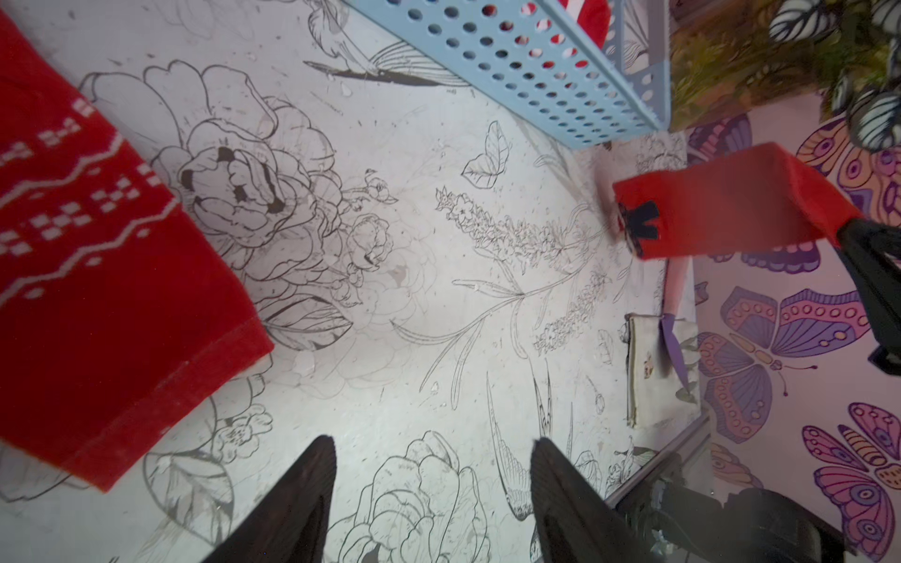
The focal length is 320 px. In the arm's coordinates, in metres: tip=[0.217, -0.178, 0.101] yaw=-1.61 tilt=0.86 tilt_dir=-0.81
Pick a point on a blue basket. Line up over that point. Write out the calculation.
Blue basket: at (574, 95)
Going straight down, the gripper lands at: (325, 393)
Offset right in the picture ~ 0.157 m
Offset up in the picture ~ 0.191 m
Picture right, in the arm's axes = (cos(yaw), sin(yaw)) = (cos(-1.61), sin(-1.61)) = (-0.039, -0.999)
Picture up, in the arm's axes = (-sin(yaw), cos(yaw)) = (0.999, -0.039)
Move = offset right * picture right + offset up * picture up = 0.157 * (-0.039, -0.999) + 0.191 * (0.999, -0.039) = (0.185, -0.164) m
Target = tip + move = (0.217, -0.178) + (0.185, -0.164) = (0.402, -0.342) m
Distance to move = sqrt(0.185**2 + (-0.164)**2) = 0.247 m
Already lined up (within 0.02 m)? 0.247 >= 0.02, so no
